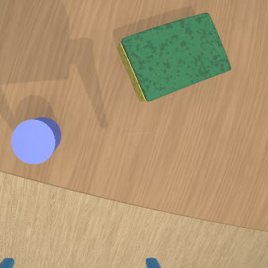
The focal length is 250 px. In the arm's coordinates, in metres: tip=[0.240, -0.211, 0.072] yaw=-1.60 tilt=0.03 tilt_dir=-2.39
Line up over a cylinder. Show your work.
Cylinder: at (35, 140)
Spot straight below the gripper: (83, 185)
Gap right in the picture: about -0.036 m
Gap up in the picture: about 0.053 m
Picture right, in the arm's axes = (cos(yaw), sin(yaw)) = (cos(-1.60), sin(-1.60)) = (-0.029, -1.000)
Picture up, in the arm's axes = (-sin(yaw), cos(yaw)) = (1.000, -0.029)
Move = gap right * picture right + gap up * picture up = -0.036 * (-0.029, -1.000) + 0.053 * (1.000, -0.029) = (0.054, 0.034) m
New position = tip + move = (0.240, -0.211) + (0.054, 0.034) = (0.294, -0.177) m
Distance to move = sqrt(0.054^2 + 0.034^2) = 0.064 m
Already lined up (within 0.02 m)? 0.064 >= 0.02, so no
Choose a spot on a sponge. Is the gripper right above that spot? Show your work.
Sponge: at (173, 56)
Spot straight below the gripper: (83, 185)
Gap right in the picture: about 0.077 m
Gap up in the picture: about 0.121 m
Picture right, in the arm's axes = (cos(yaw), sin(yaw)) = (cos(-1.60), sin(-1.60)) = (-0.029, -1.000)
Picture up, in the arm's axes = (-sin(yaw), cos(yaw)) = (1.000, -0.029)
Move = gap right * picture right + gap up * picture up = 0.077 * (-0.029, -1.000) + 0.121 * (1.000, -0.029) = (0.119, -0.081) m
New position = tip + move = (0.240, -0.211) + (0.119, -0.081) = (0.359, -0.292) m
Distance to move = sqrt(0.119^2 + (-0.081)^2) = 0.144 m
Lined up (within 0.02 m)? 0.144 >= 0.02, so no
